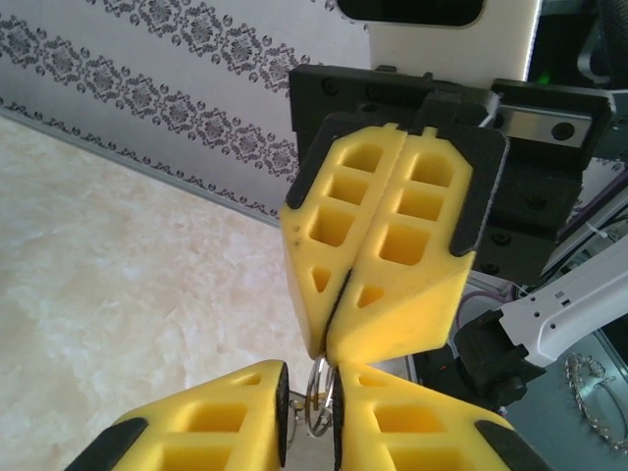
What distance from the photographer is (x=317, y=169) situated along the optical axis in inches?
4.33

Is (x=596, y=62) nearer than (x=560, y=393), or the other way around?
(x=596, y=62)

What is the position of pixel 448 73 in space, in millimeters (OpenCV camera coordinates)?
(46, -54, 125)

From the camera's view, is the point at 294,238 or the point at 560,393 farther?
the point at 560,393

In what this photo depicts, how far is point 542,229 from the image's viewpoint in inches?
5.24

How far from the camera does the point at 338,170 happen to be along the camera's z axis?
108 millimetres

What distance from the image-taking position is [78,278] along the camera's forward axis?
16.13 inches

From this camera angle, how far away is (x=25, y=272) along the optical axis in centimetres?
38.8

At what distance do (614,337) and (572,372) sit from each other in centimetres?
28.3

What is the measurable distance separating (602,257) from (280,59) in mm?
470

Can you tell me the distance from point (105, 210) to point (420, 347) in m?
0.494

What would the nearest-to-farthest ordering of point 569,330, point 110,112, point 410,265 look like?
point 410,265 < point 569,330 < point 110,112

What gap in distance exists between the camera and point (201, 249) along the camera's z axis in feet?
1.708

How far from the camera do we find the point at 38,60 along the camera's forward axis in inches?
22.53

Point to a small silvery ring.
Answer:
(319,399)

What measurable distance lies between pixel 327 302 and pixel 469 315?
673 millimetres

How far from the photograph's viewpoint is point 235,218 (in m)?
0.600

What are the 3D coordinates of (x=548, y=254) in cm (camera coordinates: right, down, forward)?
(8.4, 0.6, 13.4)
